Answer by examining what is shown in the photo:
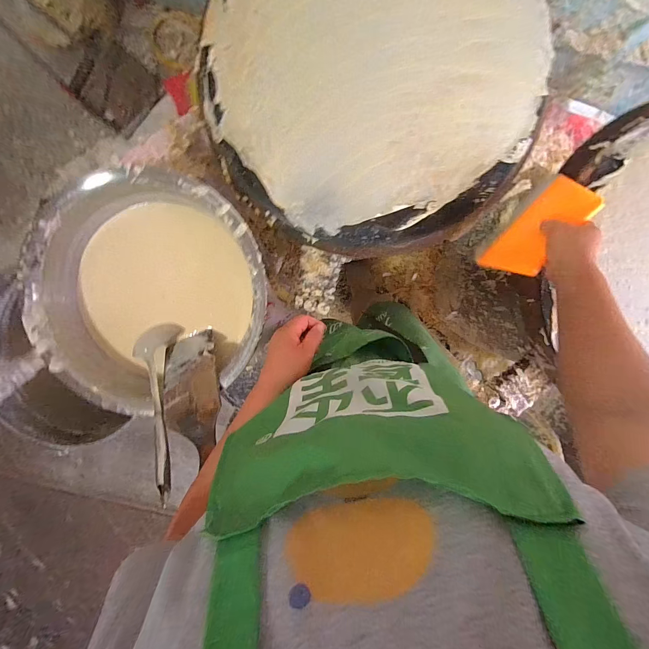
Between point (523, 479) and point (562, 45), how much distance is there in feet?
4.484

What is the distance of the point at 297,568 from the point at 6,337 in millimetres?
1178

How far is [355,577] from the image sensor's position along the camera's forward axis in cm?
17.4

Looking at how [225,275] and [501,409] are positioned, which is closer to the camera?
[501,409]

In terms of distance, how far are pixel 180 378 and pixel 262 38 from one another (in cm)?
64.3

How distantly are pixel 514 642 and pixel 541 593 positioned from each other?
0.085ft

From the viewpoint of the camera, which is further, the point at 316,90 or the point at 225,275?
the point at 225,275

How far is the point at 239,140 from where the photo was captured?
0.582 metres

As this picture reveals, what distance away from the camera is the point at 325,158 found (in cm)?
58.0

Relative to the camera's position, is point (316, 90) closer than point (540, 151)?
Yes

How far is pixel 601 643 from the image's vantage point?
5.33 inches

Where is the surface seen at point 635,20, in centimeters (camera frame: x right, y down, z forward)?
(84.7, -82.9, 86.4)

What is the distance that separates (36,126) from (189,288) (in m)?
1.237

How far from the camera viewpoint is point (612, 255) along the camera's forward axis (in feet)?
1.918

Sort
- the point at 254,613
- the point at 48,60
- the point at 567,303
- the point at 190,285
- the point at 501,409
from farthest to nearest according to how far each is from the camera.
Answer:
the point at 48,60 → the point at 190,285 → the point at 501,409 → the point at 567,303 → the point at 254,613

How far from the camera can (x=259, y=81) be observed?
56.4cm

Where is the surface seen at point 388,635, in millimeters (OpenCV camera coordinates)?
(31, 149, 152)

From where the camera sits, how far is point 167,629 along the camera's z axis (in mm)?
182

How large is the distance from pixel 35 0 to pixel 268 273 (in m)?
1.296

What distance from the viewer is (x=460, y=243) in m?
1.048

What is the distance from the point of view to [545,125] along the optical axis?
121.8cm

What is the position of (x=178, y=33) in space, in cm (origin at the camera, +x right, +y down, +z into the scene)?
(-59.3, -118.0, 128.5)

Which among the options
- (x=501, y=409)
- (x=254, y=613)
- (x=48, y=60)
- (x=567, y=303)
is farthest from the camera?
(x=48, y=60)
